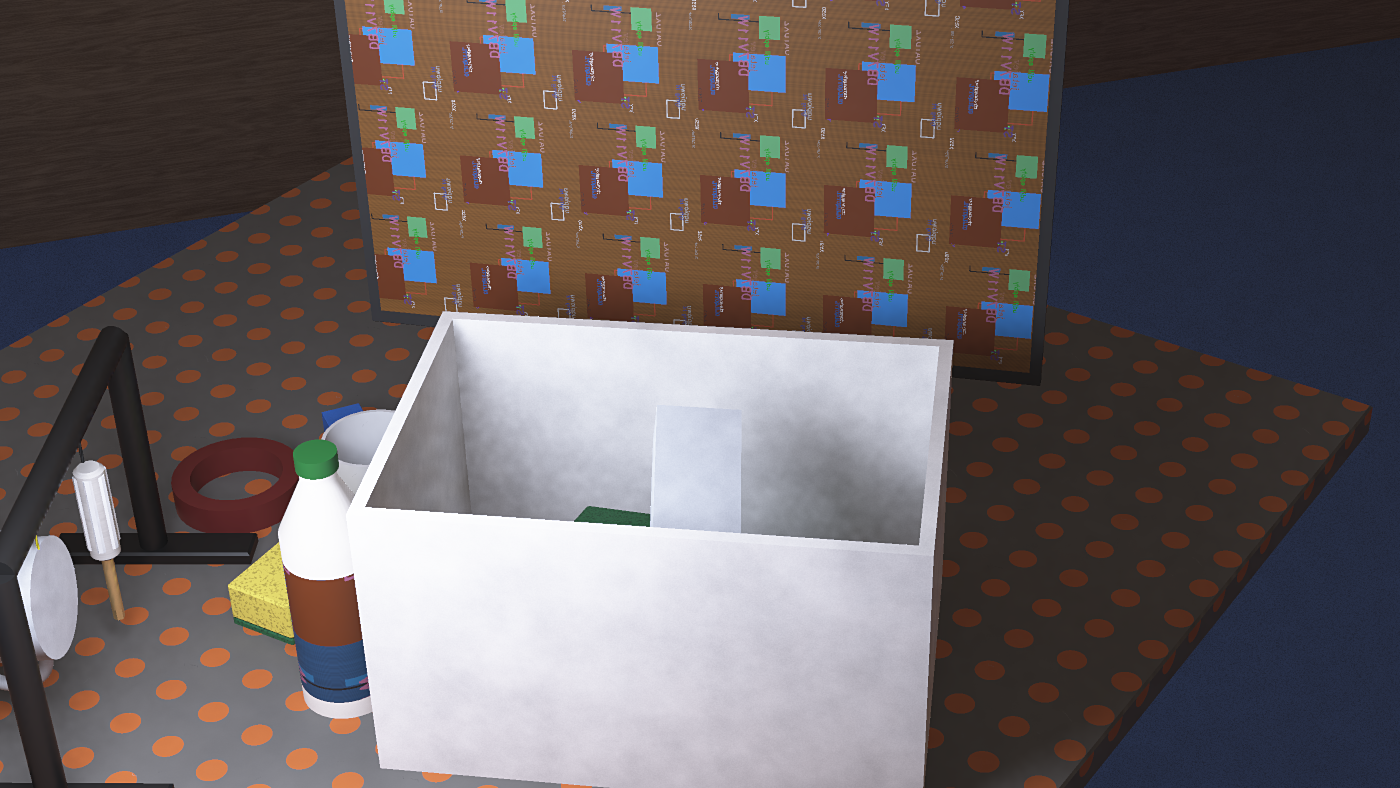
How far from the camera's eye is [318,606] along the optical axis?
152.3 cm

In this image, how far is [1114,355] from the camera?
6.465 ft

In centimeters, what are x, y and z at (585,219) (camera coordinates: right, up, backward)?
(-8.9, 13.6, -169.8)

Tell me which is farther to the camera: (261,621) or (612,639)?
(261,621)

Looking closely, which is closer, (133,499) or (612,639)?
(612,639)

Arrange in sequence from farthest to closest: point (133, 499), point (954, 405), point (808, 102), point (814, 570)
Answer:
1. point (954, 405)
2. point (133, 499)
3. point (808, 102)
4. point (814, 570)

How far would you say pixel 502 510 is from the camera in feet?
5.62

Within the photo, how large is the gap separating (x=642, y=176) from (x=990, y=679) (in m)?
0.46

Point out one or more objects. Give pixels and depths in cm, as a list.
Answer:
- screwdriver [99, 524]: 157.6 cm

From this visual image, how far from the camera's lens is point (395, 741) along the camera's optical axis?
59.74 inches

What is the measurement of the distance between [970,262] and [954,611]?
0.27 meters

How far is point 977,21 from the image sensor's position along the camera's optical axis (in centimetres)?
154.0

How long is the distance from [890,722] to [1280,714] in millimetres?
1564

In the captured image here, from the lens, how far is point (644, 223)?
1.69m

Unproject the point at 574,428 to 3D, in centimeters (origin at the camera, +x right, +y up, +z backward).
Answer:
(-9.5, -2.6, -165.9)

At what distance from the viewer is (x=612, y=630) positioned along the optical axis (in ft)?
4.71

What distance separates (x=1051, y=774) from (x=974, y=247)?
1.299 ft

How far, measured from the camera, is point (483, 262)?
174.0cm
